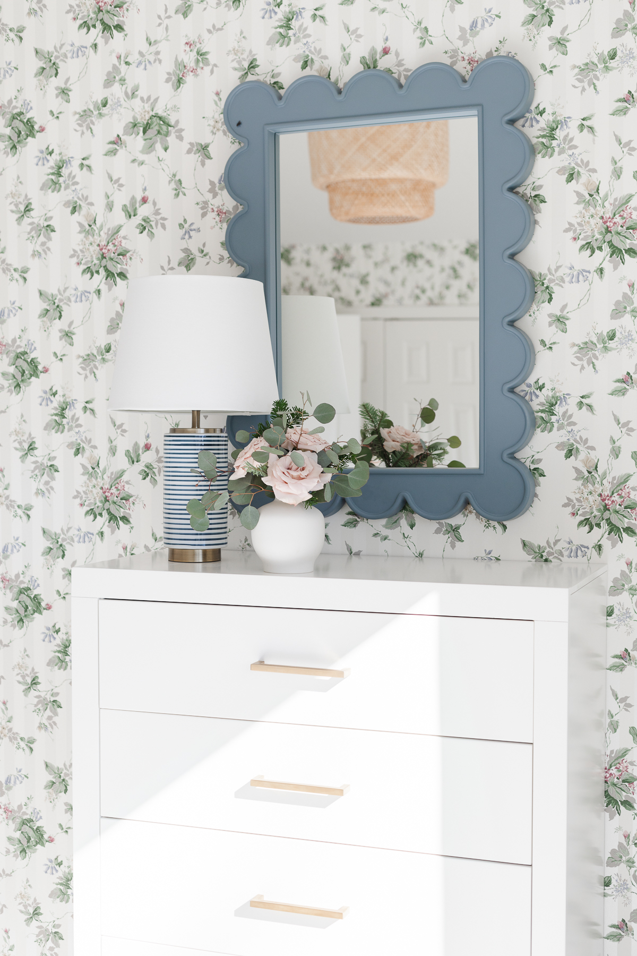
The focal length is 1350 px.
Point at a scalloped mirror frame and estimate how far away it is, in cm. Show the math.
Position in the image: (499, 252)
Edge pixels: (357, 76), (502, 519)
Size in the image = √((502 - 357)² + (519 - 76)²) = 466 px
True size ≈ 91.1 cm
Distance = focal length · true size / size in the image = 1350 · 91.1 / 466 = 263.9 cm
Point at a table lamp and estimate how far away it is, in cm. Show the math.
Position in the image: (192, 378)
Edge pixels: (192, 559), (195, 275)
Size in the image = √((195 - 192)² + (559 - 275)²) = 284 px
True size ≈ 52.3 cm
Distance = focal length · true size / size in the image = 1350 · 52.3 / 284 = 248.6 cm
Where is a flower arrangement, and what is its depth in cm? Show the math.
Position in the image: (284, 464)
Edge pixels: (188, 503), (358, 442)
Size in the image = √((358 - 188)² + (503 - 442)²) = 181 px
True size ≈ 32.5 cm
Distance = focal length · true size / size in the image = 1350 · 32.5 / 181 = 242.4 cm
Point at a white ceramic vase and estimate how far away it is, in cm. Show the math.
Position in the image: (289, 537)
Edge pixels: (281, 573), (295, 505)
Size in the image = √((295 - 281)² + (573 - 505)²) = 69 px
True size ≈ 12.6 cm
Distance = focal length · true size / size in the image = 1350 · 12.6 / 69 = 246.5 cm
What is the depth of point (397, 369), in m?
2.683
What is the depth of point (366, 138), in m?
2.696
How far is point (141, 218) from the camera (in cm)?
292.0
